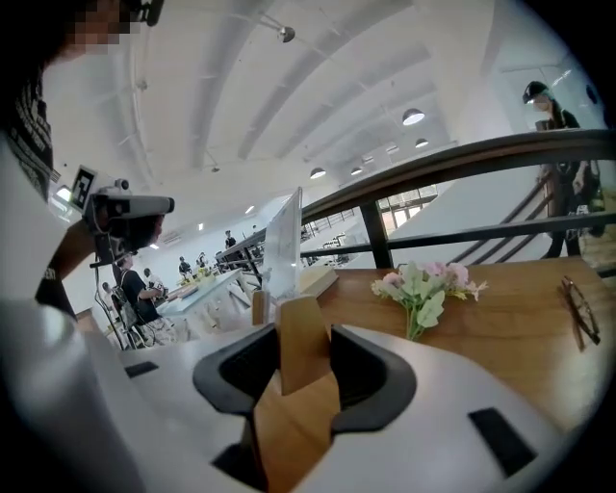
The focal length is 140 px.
sensor-to-spot at pixel 247,143 distance:
351cm
farther one between the spot at pixel 204,281 and the spot at pixel 298,133:
the spot at pixel 298,133
the spot at pixel 192,203 depth (from camera):
338cm
the spot at pixel 234,192 distance from viewpoint:
415cm
the spot at pixel 222,157 camera range:
357cm
depth reading for the spot at pixel 229,186:
403cm
